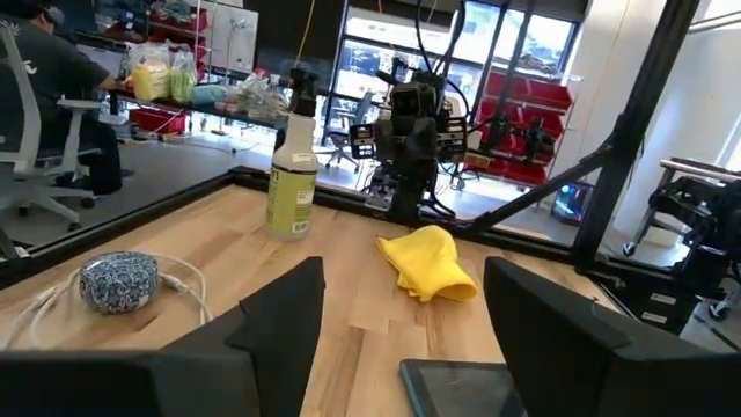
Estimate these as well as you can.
How far do I need to slide sideways to line up with the blue patterned puck? Tell me briefly.

Looks like 24.9 centimetres to the left.

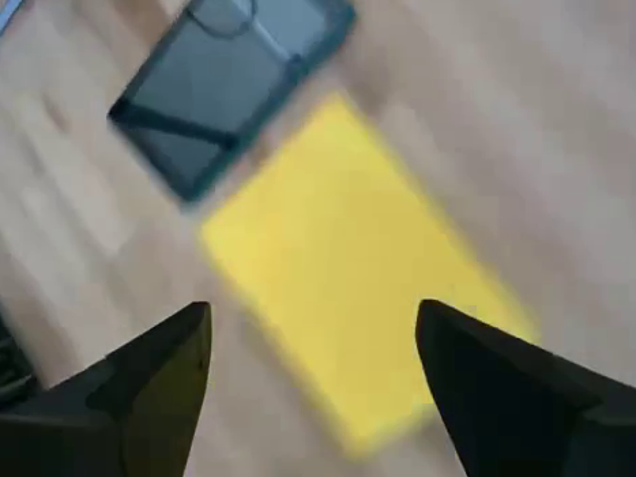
How far do I need to slide sideways to line up with the yellow cloth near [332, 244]? Tell me briefly.

Looks like 2.7 centimetres to the right.

